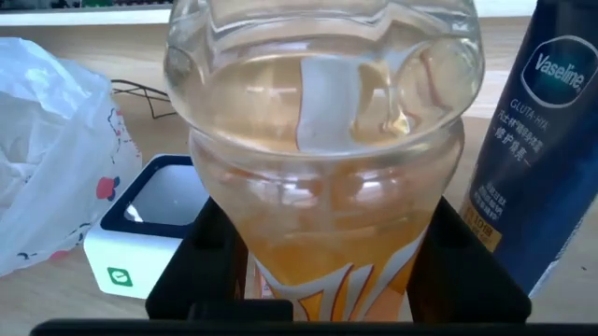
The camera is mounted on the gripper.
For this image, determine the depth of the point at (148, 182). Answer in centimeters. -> 26.6
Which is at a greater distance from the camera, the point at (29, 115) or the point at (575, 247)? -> point at (29, 115)
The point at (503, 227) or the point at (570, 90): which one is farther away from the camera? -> point at (503, 227)
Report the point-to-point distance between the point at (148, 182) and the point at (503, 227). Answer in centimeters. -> 26.4
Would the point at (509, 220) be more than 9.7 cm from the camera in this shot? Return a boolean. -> True
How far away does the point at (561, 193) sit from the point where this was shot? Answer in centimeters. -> 14.2
